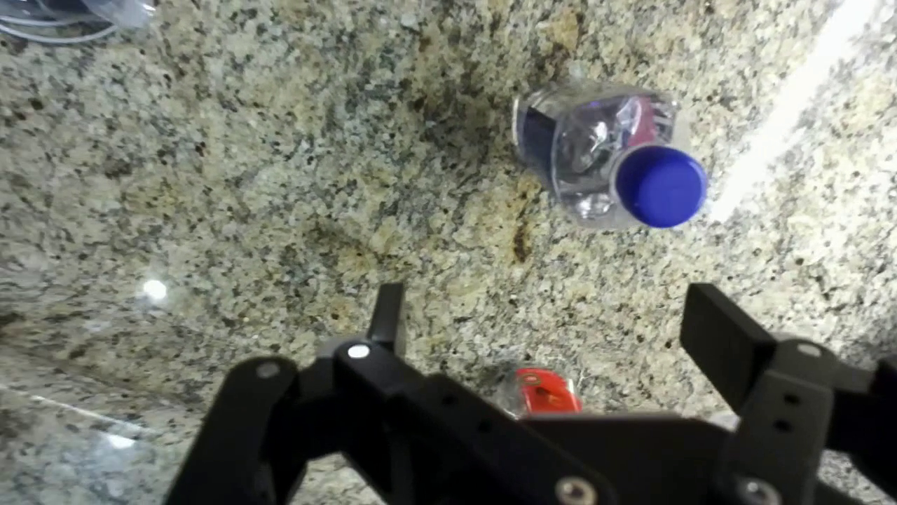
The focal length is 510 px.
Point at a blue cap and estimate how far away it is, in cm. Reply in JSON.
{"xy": [661, 177], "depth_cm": 19.0}
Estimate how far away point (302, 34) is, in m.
0.34
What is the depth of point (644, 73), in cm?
35.0
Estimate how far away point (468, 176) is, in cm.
37.3
